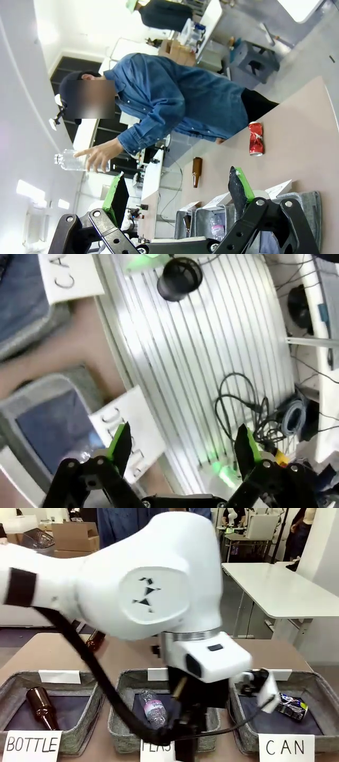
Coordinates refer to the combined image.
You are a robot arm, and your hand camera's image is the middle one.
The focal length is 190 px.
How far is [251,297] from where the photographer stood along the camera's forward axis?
0.475m

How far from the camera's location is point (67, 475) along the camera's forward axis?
82 millimetres

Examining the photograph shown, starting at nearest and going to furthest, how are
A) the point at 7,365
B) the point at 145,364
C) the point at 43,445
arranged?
the point at 7,365, the point at 43,445, the point at 145,364

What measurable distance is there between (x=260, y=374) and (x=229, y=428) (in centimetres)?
18.8

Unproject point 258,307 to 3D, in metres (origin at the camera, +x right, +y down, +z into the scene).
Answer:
(0.257, -0.219, 0.486)

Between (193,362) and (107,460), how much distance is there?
1.353 ft

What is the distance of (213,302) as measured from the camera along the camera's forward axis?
46.2 centimetres

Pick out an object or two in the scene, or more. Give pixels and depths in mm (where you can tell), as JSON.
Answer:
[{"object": "CAN sign", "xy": [70, 276], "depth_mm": 209}, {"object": "PLASTIC sign", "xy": [133, 434]}]

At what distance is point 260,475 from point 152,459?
24.7 centimetres

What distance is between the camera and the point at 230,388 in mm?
522

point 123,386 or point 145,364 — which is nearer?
point 123,386

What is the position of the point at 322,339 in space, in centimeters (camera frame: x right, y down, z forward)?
(40.8, -12.0, 38.7)

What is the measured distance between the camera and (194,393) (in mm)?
506

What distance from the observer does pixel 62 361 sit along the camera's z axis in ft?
0.970

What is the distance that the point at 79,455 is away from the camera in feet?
1.100

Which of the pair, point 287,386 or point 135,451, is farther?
point 287,386

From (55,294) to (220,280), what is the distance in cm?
41.6

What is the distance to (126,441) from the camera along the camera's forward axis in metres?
0.132
